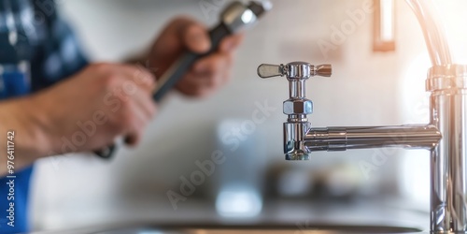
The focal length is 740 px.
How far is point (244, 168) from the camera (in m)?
0.832
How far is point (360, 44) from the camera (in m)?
0.811
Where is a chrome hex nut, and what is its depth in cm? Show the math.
Pixel: (298, 107)
Opposite edges: (284, 107), (312, 107)
Size in pixels = 312 - 284 = 28 px
Physical size ~ 2.5 cm
Distance from the camera = focal length * physical size / size in pixels = 740 * 2.5 / 28 = 66.1 cm
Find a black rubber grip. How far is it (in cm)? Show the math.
Pixel: (176, 75)
Opposite edges: (99, 156), (224, 25)
Size in pixels = sqrt((224 - 99)**2 + (156 - 25)**2) = 181 px
Physical size ~ 19.4 cm
Distance from the camera = focal length * physical size / size in pixels = 740 * 19.4 / 181 = 79.3 cm
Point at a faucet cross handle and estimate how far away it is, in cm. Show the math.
Pixel: (294, 70)
Opposite edges: (258, 70), (332, 70)
Size in pixels = 332 - 258 = 74 px
Physical size ~ 6.5 cm
Distance from the camera = focal length * physical size / size in pixels = 740 * 6.5 / 74 = 65.0 cm
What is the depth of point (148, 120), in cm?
80.6
